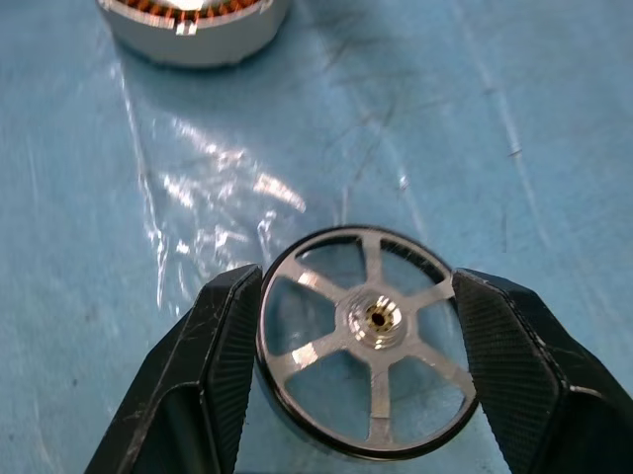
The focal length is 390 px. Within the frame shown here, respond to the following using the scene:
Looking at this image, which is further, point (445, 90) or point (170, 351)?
point (445, 90)

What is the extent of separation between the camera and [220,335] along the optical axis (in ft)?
0.229

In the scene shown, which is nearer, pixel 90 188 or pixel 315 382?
pixel 315 382

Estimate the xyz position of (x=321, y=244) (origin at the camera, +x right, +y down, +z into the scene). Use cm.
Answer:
(0.4, 0.2, 15.9)

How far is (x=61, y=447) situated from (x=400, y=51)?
0.225 meters

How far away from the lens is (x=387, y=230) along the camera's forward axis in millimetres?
162

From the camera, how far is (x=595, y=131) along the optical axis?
7.98 inches

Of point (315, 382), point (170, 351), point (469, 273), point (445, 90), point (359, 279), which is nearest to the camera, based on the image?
point (170, 351)

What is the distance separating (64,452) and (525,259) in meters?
0.194

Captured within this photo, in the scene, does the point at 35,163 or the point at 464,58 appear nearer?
the point at 35,163

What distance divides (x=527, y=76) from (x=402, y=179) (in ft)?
0.335

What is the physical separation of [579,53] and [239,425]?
0.259 m

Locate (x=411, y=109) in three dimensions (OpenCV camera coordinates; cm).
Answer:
(4.9, -6.4, 19.2)

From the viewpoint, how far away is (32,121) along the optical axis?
166 mm

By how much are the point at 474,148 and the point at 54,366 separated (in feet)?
0.656

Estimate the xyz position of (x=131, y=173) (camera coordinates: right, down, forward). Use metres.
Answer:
(-0.077, -0.028, 0.163)

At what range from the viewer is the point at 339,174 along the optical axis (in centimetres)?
17.4

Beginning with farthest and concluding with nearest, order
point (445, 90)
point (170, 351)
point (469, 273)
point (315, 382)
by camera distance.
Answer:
1. point (445, 90)
2. point (315, 382)
3. point (469, 273)
4. point (170, 351)

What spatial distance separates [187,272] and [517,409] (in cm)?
12.0

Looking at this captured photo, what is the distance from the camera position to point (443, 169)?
18.3 centimetres

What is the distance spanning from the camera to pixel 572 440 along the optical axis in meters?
0.062

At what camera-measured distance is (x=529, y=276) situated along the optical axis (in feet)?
0.558

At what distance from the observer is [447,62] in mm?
205
